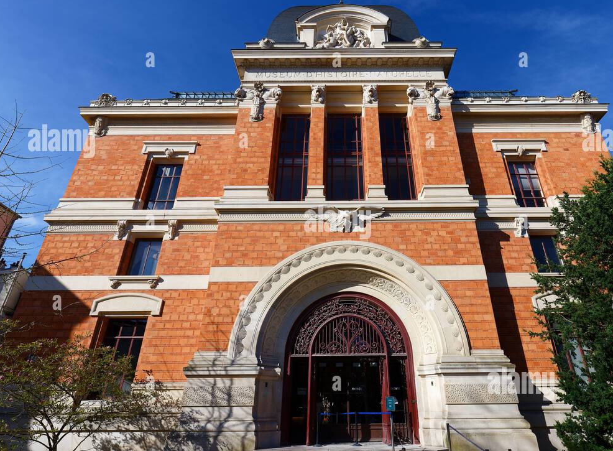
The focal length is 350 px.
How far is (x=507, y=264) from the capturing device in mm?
11822

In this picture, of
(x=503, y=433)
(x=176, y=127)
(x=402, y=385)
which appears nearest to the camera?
(x=503, y=433)

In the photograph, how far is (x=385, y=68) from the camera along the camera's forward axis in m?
15.3

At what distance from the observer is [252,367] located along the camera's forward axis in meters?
9.85

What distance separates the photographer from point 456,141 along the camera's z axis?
13.5 meters

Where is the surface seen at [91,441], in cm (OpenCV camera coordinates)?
(-610, 619, 1006)

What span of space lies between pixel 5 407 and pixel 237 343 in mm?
7013

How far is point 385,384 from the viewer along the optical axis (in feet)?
33.1

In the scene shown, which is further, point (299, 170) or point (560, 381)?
point (299, 170)

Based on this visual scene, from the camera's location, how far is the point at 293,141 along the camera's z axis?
15.4 metres

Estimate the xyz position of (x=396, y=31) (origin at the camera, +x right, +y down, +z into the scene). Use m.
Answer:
(4.43, -9.30, 17.12)

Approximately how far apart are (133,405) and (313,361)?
503cm

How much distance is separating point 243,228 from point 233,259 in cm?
118

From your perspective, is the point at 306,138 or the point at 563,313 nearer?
the point at 563,313

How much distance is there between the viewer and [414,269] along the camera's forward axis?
1094 cm

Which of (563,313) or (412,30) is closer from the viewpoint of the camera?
(563,313)

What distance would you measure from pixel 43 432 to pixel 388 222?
431 inches

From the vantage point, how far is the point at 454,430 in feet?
27.8

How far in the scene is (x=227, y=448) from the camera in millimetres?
8889

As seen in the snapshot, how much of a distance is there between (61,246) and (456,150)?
1532cm

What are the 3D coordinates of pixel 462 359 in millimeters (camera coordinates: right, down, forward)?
(4514, 3866, 9395)

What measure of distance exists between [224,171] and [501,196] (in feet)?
37.2

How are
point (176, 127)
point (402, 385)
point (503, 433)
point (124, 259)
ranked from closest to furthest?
point (503, 433), point (402, 385), point (124, 259), point (176, 127)
